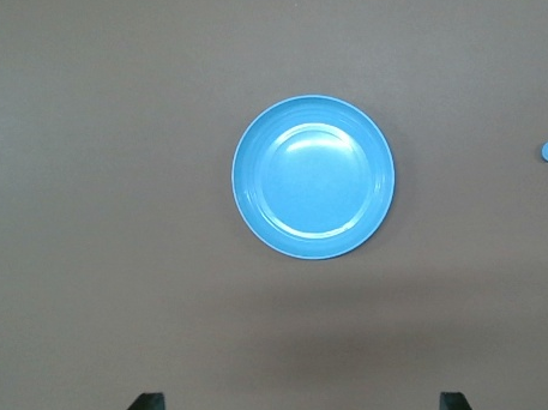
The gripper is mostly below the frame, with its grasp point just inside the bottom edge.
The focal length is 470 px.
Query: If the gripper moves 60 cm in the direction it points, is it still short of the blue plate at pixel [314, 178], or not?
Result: no
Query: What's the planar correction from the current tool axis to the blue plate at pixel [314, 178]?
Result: left by 1.4 cm, up by 8.6 cm
